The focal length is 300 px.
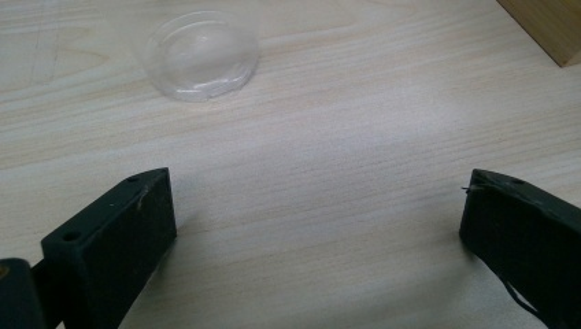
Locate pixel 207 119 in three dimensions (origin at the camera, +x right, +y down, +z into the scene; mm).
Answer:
(-33, -18, 117)

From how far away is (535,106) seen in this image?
116 millimetres

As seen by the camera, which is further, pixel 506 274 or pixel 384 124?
pixel 384 124

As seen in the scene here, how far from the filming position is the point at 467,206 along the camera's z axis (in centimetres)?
8.1

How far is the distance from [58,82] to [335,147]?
122mm

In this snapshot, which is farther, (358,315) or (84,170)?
(84,170)

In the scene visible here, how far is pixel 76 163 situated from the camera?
10.9cm

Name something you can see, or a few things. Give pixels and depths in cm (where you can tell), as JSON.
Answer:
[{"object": "clear glass cup", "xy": [204, 56]}, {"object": "tea box", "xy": [548, 28], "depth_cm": 12.5}]

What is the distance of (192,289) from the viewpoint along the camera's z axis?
89 millimetres

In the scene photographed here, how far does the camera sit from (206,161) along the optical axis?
0.356ft

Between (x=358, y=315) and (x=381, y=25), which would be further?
(x=381, y=25)

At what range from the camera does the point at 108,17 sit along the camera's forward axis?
0.480 ft

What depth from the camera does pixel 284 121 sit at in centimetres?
11.6

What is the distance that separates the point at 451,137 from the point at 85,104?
0.15 m

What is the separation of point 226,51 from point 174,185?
66 millimetres

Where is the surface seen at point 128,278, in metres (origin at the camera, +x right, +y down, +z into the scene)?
(-0.036, 0.025, 0.065)

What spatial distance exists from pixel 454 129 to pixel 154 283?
117 mm

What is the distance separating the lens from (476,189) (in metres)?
0.08
